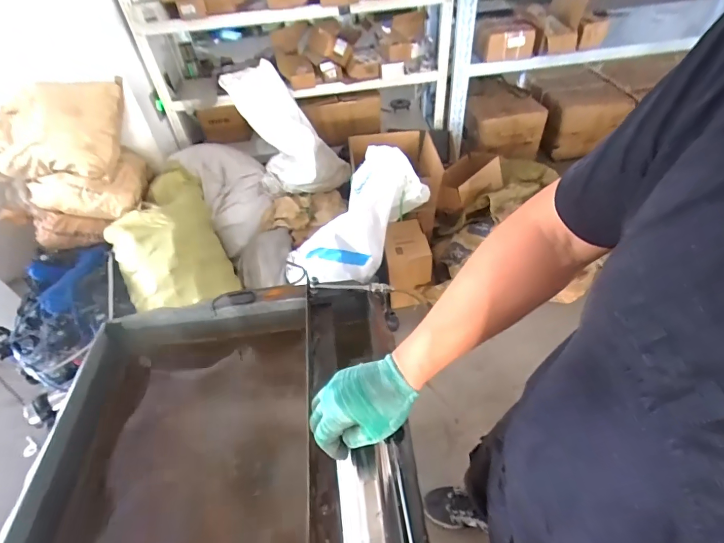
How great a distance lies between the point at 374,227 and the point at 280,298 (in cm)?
68.6

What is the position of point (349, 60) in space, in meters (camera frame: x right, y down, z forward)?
(-0.064, -1.043, 1.964)

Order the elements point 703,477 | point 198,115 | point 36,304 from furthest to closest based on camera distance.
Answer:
point 198,115 → point 36,304 → point 703,477

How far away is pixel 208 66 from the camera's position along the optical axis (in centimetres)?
215.0

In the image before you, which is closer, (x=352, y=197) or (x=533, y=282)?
(x=533, y=282)

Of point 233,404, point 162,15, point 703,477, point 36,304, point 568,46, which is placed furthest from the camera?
point 568,46

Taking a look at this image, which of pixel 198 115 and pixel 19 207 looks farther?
pixel 198 115

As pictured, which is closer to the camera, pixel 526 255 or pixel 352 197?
pixel 526 255

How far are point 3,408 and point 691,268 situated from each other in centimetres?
210.7

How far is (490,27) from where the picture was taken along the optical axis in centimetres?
199.7

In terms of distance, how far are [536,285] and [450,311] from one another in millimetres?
95

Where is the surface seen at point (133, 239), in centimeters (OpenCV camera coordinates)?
(-88.6, -12.3, 153.9)

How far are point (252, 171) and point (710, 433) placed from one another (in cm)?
201.3

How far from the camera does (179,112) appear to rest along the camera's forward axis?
2036 millimetres

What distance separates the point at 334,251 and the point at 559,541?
1238mm

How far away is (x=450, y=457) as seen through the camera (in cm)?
130.0

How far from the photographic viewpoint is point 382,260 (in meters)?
1.52

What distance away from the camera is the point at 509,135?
7.019ft

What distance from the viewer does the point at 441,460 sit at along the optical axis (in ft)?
4.26

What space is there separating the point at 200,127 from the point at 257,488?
215.9 centimetres

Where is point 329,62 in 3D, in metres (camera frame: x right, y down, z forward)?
(-0.155, -0.993, 1.888)

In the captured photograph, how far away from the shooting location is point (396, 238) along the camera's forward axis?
158.2 centimetres

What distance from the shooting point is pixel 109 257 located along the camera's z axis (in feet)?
5.46
